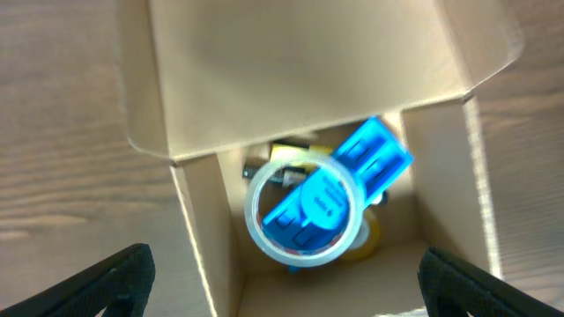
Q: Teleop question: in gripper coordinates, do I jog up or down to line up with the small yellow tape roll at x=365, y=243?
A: down
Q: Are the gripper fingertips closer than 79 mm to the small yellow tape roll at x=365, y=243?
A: no
